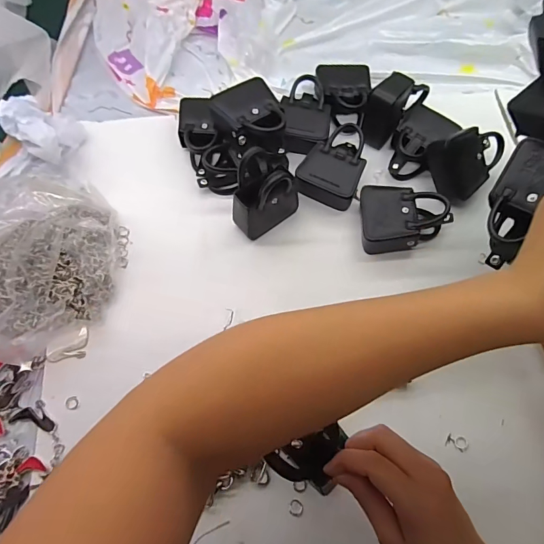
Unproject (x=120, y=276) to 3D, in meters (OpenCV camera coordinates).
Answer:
(-0.172, 0.006, 0.452)

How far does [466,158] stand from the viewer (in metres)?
0.46

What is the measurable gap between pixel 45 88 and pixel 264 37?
0.32 meters

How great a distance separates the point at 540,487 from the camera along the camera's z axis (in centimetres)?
34.3

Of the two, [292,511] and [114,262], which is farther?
[114,262]

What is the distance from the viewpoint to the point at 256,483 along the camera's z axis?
359 millimetres

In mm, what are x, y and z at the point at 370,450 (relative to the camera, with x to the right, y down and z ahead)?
(71, 128, 267)

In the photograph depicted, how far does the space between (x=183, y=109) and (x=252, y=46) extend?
160 mm

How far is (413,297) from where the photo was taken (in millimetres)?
214

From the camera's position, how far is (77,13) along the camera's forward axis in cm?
63.6

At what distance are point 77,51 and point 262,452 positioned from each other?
2.135 ft

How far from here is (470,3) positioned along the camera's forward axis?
0.62 meters

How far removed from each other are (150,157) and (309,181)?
8.45 inches

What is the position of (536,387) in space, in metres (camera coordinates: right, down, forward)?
(0.273, 0.120, 0.375)

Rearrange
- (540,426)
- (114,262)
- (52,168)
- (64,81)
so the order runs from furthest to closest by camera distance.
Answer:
(64,81) → (52,168) → (114,262) → (540,426)

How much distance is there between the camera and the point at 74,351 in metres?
0.42

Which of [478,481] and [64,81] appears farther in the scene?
[64,81]

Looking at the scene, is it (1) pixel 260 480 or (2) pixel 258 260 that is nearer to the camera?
(1) pixel 260 480

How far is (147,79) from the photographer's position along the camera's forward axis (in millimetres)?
563

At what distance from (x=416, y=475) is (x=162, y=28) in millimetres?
642

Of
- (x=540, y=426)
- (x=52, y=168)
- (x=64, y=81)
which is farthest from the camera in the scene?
(x=64, y=81)

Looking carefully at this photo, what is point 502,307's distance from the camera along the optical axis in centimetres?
19.8

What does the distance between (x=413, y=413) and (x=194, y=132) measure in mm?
418
